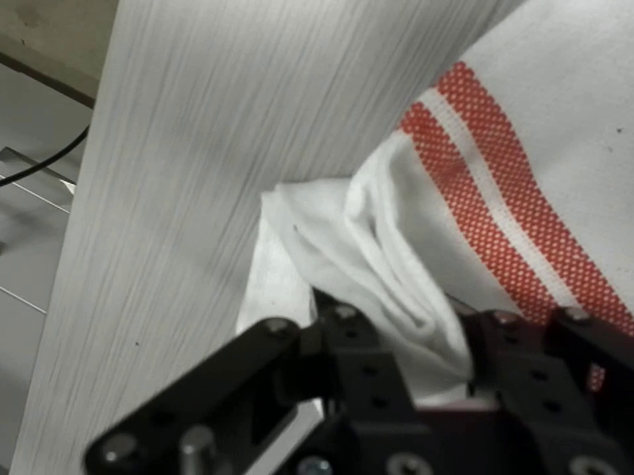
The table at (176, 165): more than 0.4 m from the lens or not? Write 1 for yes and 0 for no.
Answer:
0
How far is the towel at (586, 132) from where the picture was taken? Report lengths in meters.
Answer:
roughly 0.141 m
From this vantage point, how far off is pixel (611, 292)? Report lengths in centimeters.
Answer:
roughly 15.2 cm
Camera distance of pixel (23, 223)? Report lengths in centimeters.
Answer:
roughly 61.2 cm
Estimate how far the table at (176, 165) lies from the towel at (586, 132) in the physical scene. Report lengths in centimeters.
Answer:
roughly 13.3 cm
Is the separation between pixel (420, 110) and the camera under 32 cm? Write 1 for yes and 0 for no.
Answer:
1
